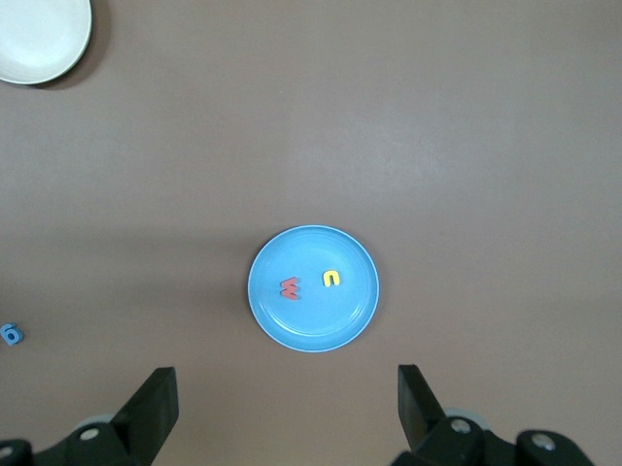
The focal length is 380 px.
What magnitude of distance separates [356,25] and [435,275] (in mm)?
394

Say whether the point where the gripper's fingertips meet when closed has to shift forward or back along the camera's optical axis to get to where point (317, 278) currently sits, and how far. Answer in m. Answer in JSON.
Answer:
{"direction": "forward", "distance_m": 0.420}

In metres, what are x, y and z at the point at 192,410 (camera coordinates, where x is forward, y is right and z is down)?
(0.617, -0.198, 0.290)

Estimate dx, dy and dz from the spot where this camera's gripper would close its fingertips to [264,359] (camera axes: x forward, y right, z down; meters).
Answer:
(0.442, -0.067, 0.142)

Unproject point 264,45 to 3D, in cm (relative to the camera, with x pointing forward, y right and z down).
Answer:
(55.0, -7.1, -27.9)

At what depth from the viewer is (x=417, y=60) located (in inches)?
21.73

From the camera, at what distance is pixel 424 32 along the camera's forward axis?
0.55 meters

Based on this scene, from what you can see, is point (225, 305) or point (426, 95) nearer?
point (426, 95)

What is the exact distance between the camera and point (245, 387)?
61.2 centimetres

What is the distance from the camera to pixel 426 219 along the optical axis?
1.897 feet

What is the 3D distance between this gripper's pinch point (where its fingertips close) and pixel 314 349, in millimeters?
433

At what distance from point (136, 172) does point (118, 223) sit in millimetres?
86

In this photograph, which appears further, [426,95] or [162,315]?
[162,315]

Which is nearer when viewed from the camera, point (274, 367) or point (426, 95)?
point (426, 95)

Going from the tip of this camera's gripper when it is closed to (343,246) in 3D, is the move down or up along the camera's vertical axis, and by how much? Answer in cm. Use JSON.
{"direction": "up", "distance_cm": 4.2}

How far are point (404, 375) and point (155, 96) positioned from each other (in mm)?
562

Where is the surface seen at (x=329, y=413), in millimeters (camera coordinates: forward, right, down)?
(616, 28, 294)

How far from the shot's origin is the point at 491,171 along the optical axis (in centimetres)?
56.9

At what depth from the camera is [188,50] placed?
551 mm

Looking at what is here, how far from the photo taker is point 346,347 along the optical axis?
0.60 meters

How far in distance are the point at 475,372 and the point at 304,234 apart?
35.8cm

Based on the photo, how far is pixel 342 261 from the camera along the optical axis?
57.9cm

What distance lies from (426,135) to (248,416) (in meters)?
0.53

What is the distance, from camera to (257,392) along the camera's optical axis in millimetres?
612

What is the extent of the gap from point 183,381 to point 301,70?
1.719 feet
